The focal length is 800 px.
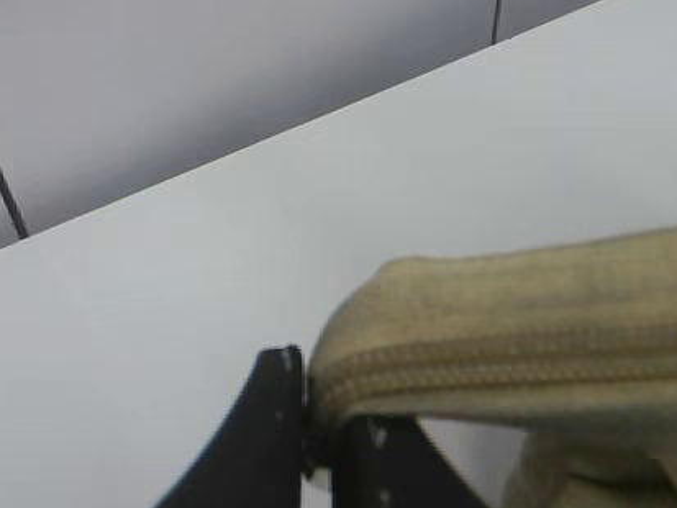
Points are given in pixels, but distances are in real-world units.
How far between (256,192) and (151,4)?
0.411 feet

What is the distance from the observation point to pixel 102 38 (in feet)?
1.49

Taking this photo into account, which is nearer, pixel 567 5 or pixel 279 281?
pixel 279 281

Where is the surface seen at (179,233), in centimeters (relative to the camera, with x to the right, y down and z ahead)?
(-8.7, -1.1, 43.7)

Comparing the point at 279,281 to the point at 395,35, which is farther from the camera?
the point at 395,35

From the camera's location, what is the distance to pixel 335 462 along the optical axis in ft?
0.32

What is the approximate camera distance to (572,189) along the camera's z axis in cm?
47.1

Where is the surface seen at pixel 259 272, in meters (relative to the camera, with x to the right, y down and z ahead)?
(-0.041, 0.010, 0.422)

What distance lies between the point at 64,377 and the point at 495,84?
1.099ft

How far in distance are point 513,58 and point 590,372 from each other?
49.1 cm

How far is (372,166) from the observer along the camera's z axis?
48.2cm

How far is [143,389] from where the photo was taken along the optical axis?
0.36m

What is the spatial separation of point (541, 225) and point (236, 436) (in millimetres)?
382

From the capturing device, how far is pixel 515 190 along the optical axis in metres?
0.47

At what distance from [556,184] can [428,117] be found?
0.308 ft

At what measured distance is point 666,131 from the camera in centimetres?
50.7

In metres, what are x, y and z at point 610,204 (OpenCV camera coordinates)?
(0.154, -0.029, 0.463)

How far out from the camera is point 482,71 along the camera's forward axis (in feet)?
1.81

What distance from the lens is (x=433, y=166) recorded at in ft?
1.58

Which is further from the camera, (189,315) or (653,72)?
(653,72)
